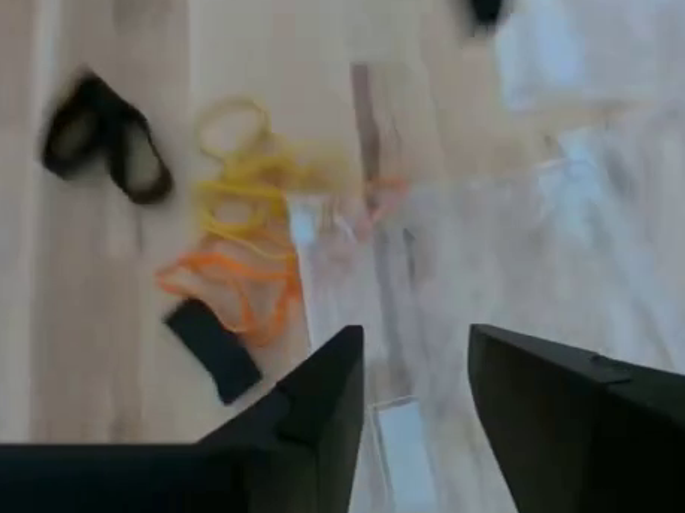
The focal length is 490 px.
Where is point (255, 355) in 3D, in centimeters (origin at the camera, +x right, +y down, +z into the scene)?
(-4.1, 4.7, 23.3)

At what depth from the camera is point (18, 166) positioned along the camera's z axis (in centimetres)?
26.3

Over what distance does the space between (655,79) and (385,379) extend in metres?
0.23

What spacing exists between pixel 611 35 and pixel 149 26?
0.27 metres

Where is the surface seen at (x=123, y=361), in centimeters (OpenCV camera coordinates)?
(-10.4, 5.0, 23.4)

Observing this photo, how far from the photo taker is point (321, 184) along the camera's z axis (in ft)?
0.83

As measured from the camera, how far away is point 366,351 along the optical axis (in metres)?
0.23

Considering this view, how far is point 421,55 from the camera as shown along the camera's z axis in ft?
0.90

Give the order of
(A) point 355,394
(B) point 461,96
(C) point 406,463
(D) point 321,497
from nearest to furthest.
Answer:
(D) point 321,497 → (A) point 355,394 → (C) point 406,463 → (B) point 461,96

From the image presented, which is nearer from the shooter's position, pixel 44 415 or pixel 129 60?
pixel 44 415

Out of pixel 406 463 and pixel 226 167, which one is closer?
pixel 406 463

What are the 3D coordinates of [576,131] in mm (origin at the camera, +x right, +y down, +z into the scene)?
(129, -68, 258)

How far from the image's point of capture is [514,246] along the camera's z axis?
0.24m

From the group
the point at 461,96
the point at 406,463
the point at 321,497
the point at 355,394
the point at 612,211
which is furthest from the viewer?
the point at 461,96

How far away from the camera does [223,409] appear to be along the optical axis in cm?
22.7

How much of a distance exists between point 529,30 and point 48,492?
31.1cm

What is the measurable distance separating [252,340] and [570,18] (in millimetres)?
257

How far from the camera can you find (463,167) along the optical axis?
254 mm

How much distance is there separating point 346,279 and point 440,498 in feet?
0.36

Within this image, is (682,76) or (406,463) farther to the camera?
(682,76)

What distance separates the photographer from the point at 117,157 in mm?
252

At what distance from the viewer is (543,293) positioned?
23.6 centimetres
